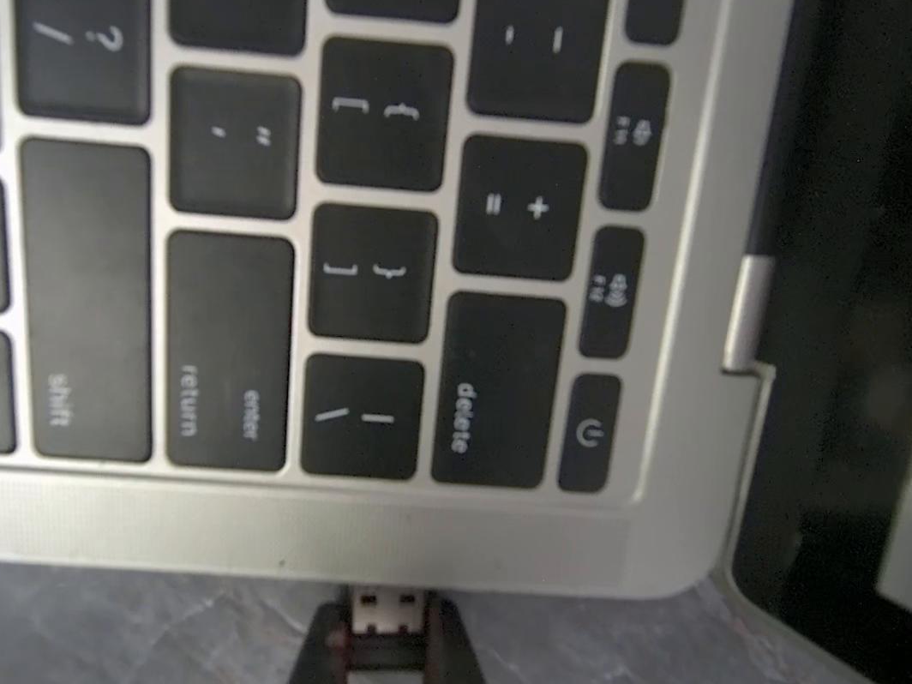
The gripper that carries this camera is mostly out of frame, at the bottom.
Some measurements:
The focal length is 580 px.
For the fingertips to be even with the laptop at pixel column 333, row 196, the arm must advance 0.8cm.
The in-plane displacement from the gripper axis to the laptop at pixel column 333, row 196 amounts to 0.6cm left and 6.8cm up.
